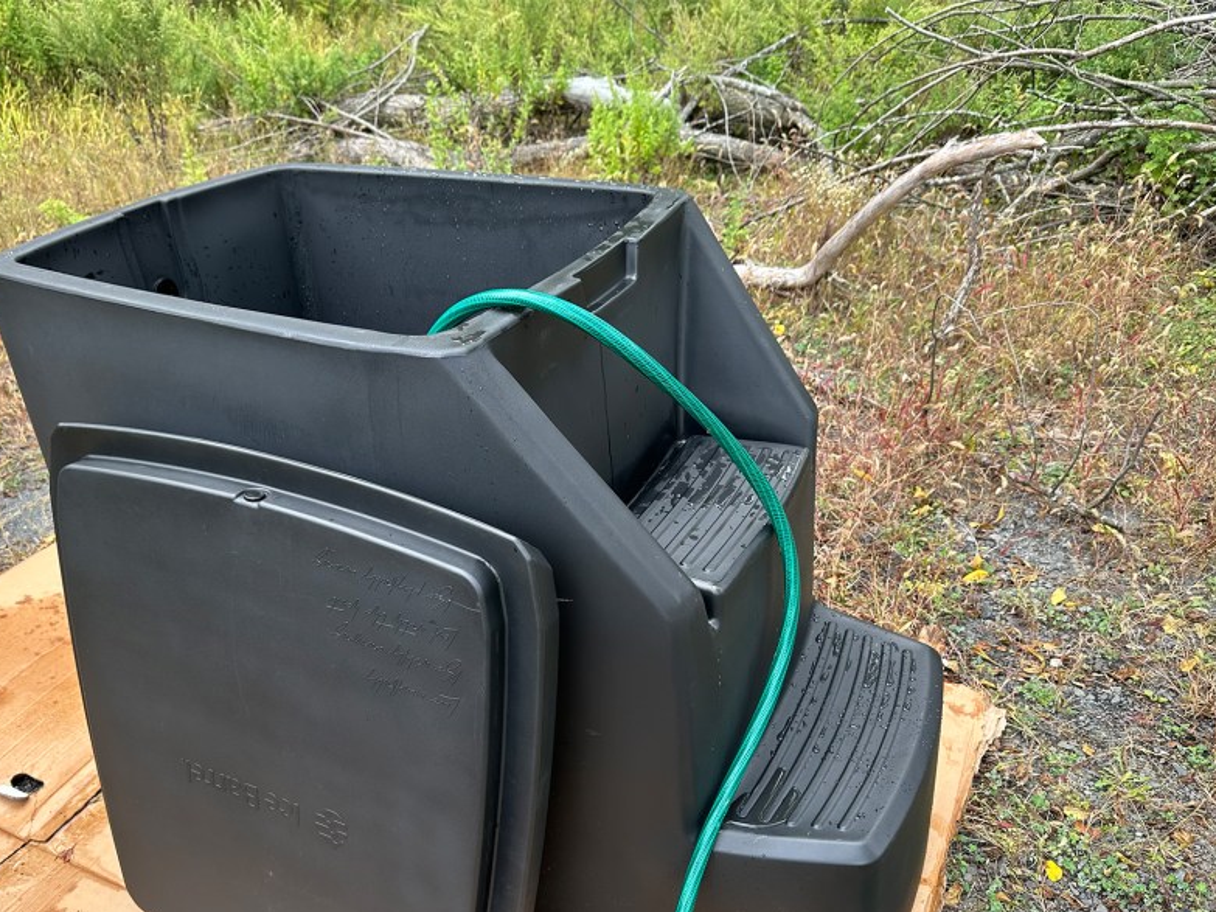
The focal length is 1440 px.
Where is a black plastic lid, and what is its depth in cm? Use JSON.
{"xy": [314, 727], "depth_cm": 178.3}
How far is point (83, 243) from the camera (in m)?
2.158
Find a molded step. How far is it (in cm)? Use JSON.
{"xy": [826, 818], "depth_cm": 191.0}
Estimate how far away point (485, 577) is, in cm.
163.6
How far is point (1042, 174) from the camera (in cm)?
429.4
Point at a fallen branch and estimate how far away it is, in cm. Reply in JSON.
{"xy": [882, 208], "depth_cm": 400.3}
